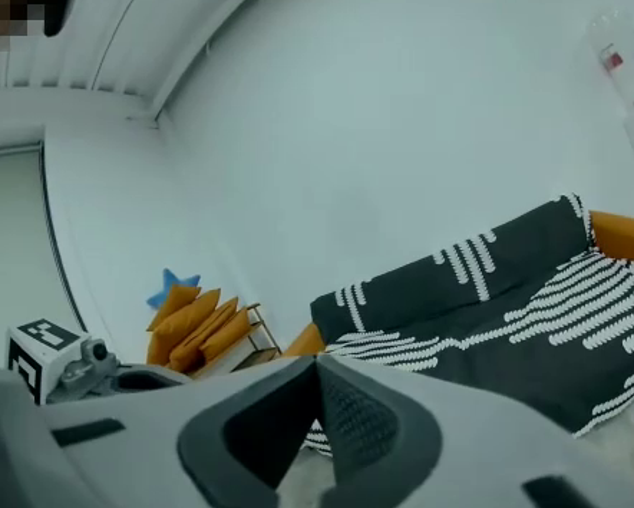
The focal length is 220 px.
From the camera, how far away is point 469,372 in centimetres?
58.2

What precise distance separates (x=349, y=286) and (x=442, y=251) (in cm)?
55.1

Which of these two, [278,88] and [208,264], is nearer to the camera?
[278,88]

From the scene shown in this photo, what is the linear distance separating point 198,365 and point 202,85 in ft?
6.653

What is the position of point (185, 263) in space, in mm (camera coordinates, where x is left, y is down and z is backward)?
(951, 71, -1424)

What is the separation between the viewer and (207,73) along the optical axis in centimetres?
131.1

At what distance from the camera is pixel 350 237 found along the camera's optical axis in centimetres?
121.0

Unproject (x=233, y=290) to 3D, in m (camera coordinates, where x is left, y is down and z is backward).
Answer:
(0.665, 0.293, -1.640)

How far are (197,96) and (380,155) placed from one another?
1584 mm

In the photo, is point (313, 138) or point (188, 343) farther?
point (313, 138)

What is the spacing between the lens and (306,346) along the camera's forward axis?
3.759 feet

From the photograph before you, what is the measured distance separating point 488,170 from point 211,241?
1895 millimetres

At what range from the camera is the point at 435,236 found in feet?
3.334

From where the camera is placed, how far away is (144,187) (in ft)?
4.414

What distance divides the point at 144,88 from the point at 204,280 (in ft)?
6.095

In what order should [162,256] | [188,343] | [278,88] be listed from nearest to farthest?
1. [188,343]
2. [278,88]
3. [162,256]

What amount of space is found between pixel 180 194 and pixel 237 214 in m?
0.590

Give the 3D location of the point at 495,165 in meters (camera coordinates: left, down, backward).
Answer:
(-0.838, -0.408, -0.807)

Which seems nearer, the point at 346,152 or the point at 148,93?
the point at 346,152

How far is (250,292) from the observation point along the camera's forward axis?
167.3 centimetres

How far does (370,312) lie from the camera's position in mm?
1164

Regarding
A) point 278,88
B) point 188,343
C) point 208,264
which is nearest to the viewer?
point 188,343

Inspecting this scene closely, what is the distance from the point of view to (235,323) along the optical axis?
3.996 ft
